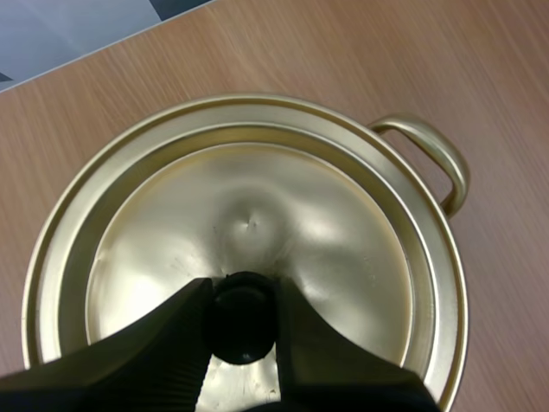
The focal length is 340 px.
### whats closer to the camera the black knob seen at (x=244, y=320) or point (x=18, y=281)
The black knob seen at (x=244, y=320) is the nearer one.

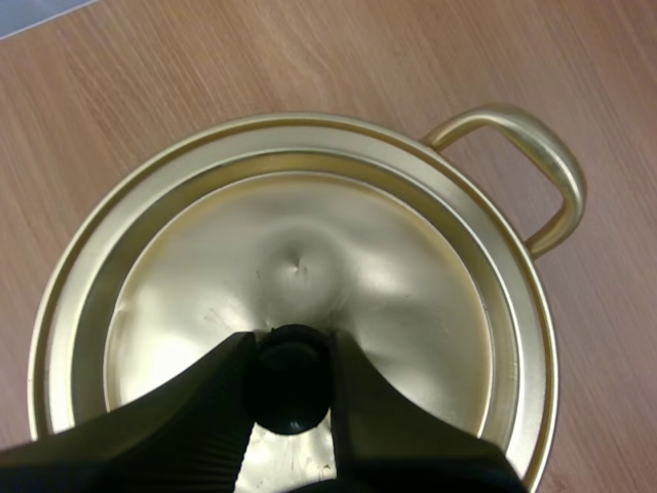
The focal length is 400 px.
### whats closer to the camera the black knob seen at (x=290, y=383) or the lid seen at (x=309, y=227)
The black knob is the nearer one.

